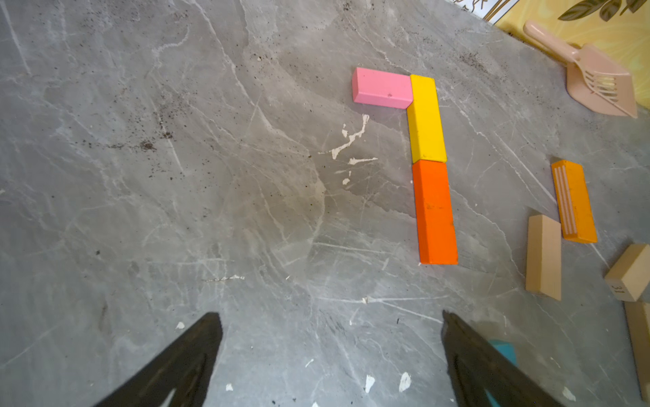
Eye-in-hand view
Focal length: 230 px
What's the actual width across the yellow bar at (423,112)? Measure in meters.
0.033 meters.
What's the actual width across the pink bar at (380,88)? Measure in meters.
0.032 meters.
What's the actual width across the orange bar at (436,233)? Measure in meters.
0.033 meters.
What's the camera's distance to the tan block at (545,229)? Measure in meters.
0.233 meters.
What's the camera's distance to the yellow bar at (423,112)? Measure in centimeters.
23.2 centimeters.
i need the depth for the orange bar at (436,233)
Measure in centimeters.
20.0 centimeters.
